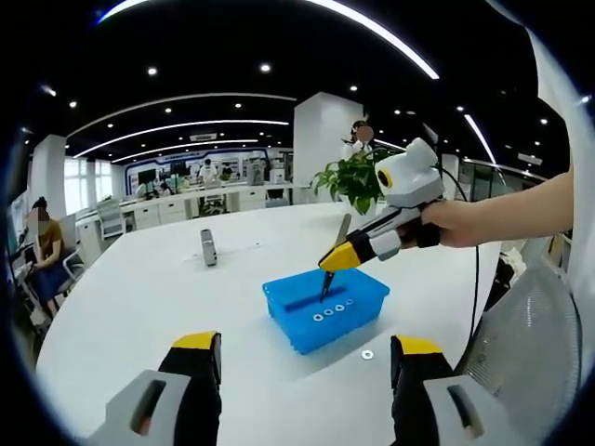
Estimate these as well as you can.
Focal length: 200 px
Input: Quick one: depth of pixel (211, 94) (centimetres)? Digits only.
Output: 254.4
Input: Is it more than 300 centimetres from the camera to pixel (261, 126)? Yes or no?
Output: yes
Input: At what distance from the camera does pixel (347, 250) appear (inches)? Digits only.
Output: 8.5
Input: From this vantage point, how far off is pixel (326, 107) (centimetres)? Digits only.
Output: 270.2
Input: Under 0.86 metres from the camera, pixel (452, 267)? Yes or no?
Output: yes
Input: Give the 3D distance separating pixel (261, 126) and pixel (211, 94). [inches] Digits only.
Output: 87.8
